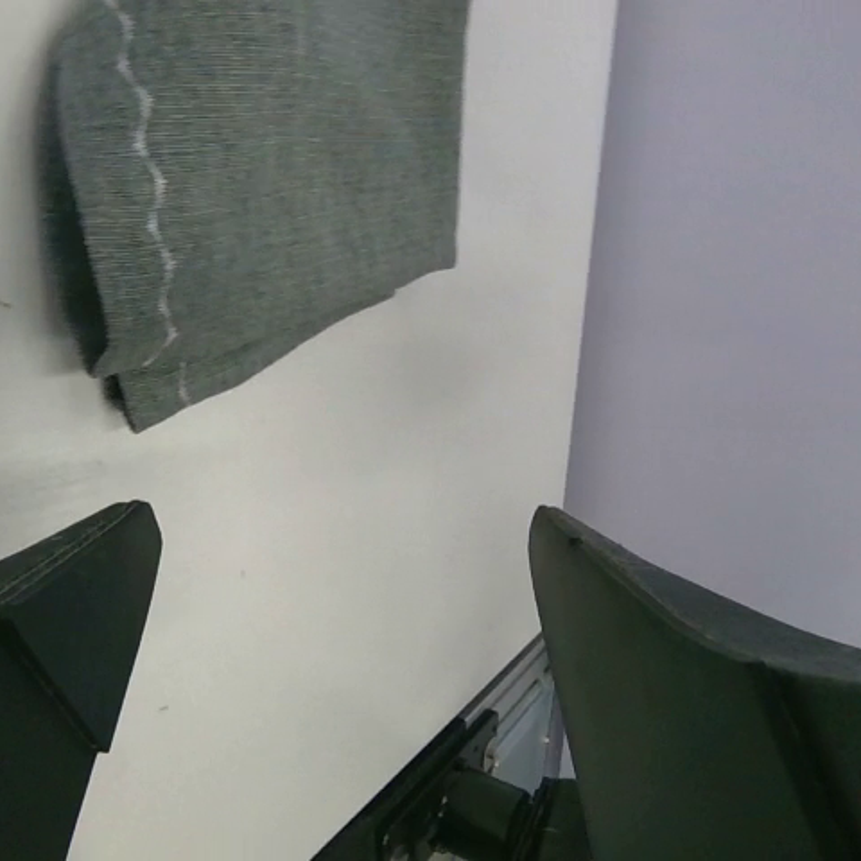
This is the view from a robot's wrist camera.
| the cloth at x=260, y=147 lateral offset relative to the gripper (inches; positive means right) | -1.0 |
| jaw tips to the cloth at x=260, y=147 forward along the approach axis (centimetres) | 13.1 |
